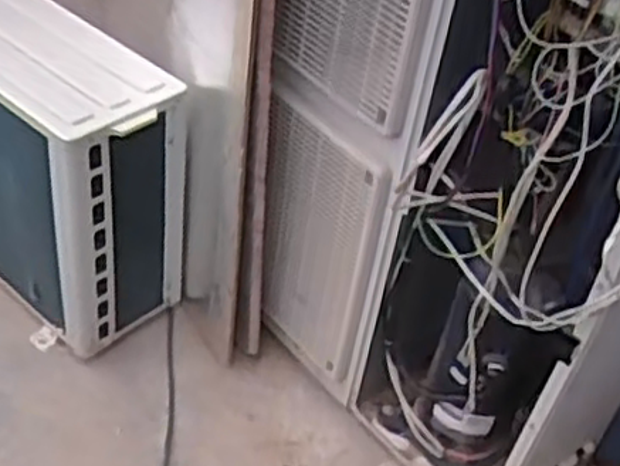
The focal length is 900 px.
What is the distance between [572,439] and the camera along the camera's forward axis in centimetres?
166.9

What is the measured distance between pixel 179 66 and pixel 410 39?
0.52 metres

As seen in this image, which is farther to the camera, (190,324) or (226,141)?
(190,324)

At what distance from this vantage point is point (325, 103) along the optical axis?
4.831ft

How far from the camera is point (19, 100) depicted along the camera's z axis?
5.104ft

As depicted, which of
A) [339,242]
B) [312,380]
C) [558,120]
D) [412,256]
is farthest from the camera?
[312,380]

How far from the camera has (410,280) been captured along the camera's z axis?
5.090ft

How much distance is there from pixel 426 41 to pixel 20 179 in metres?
0.79

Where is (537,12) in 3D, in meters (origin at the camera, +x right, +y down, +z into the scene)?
(0.278, -0.271, 1.140)

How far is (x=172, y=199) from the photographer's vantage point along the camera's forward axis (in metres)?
1.78

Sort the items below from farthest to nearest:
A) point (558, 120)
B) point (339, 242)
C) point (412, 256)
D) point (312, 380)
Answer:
point (312, 380), point (339, 242), point (412, 256), point (558, 120)

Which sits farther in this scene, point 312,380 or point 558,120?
point 312,380

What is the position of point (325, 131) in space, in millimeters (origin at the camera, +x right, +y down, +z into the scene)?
(25, -170, 1535)

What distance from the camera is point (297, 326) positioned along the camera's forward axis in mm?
1807

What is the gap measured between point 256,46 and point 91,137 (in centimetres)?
31.6

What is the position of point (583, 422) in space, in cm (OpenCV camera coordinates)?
(49.7, 34.5, 164.9)

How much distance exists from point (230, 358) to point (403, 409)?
0.37m

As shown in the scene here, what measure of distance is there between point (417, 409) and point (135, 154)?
0.72 m

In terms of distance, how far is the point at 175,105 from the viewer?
160.7 centimetres

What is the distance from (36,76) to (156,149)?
0.879ft

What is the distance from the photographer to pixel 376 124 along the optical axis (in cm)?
137.6

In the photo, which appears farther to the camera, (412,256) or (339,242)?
(339,242)

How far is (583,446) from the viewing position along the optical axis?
66.45 inches
